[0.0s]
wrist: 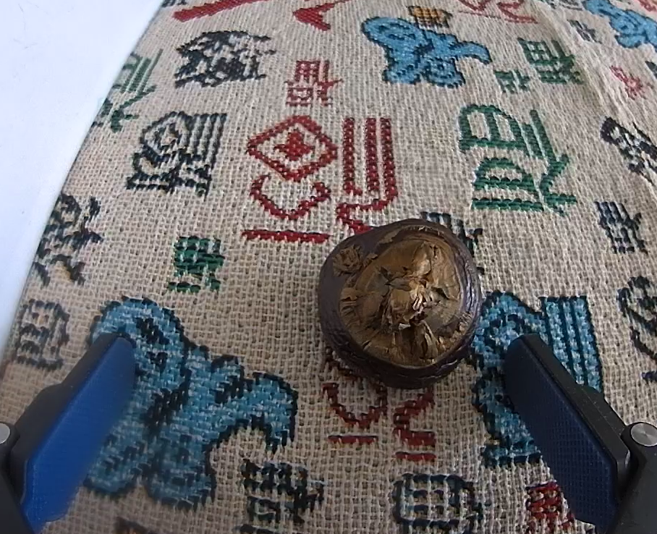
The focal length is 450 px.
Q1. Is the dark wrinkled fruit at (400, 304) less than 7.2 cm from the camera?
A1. No

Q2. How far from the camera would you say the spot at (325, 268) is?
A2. 11.2 cm

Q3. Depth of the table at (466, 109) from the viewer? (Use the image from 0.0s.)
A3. 16.4 cm

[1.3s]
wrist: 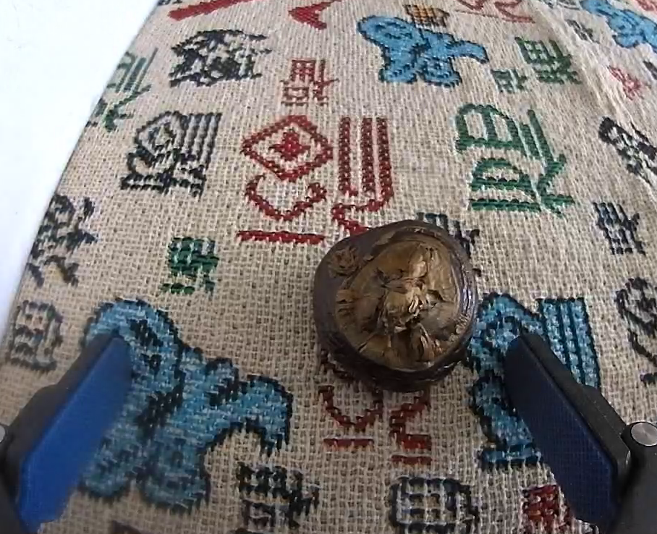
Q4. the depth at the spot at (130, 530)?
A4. 9.0 cm

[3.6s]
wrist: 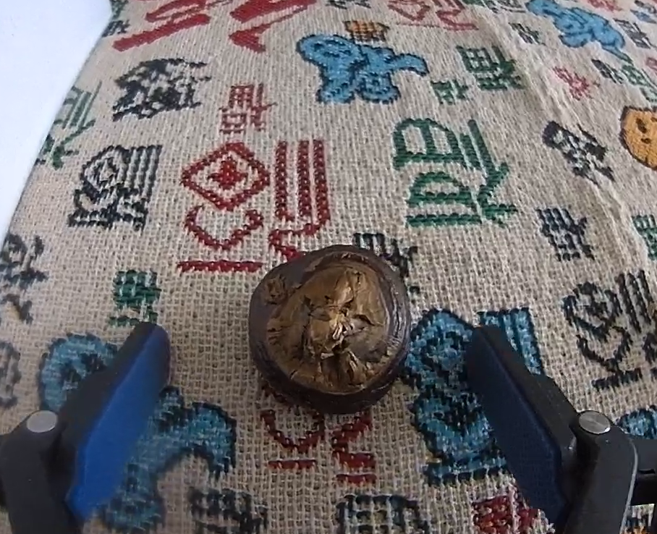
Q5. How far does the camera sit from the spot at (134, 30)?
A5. 20.8 cm

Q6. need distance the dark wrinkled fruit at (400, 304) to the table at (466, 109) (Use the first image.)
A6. 10.9 cm

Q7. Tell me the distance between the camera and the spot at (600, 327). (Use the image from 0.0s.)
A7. 11.8 cm

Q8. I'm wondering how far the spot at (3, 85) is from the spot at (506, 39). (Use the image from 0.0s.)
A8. 22.0 cm

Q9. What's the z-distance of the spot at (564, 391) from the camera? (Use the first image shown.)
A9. 8.3 cm

